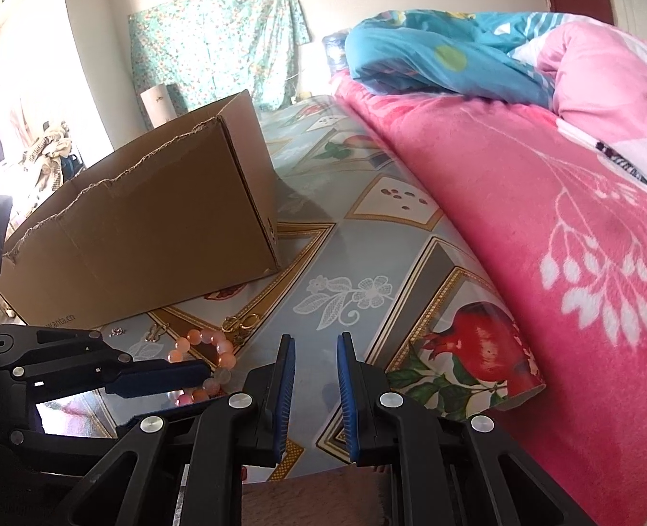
**Question:** Could you estimate how far the pink blanket at (550, 226) is from the camera?
[A] 15 cm
[B] 32 cm
[C] 70 cm
**Answer:** A

**Question:** Could you estimate how far the fluffy rug at (311, 523) is from the camera?
[A] 10 cm
[B] 6 cm
[C] 4 cm
**Answer:** A

**Question:** Could you estimate how far the surface at (197, 205) is from the camera?
[A] 9 cm
[B] 38 cm
[C] 5 cm
[D] 19 cm
**Answer:** D

**Question:** Could you estimate how far the surface at (398, 124) is from the camera?
[A] 83 cm
[B] 39 cm
**Answer:** B

**Question:** Could you estimate how far the surface at (342, 119) is from the camera?
[A] 74 cm
[B] 114 cm
[C] 48 cm
**Answer:** C

**Question:** Could you estimate how far the surface at (368, 256) is from the camera?
[A] 5 cm
[B] 20 cm
[C] 10 cm
**Answer:** B

**Question:** How far from the camera would you say the surface at (76, 166) is?
[A] 87 cm
[B] 49 cm
[C] 154 cm
[D] 27 cm
**Answer:** C

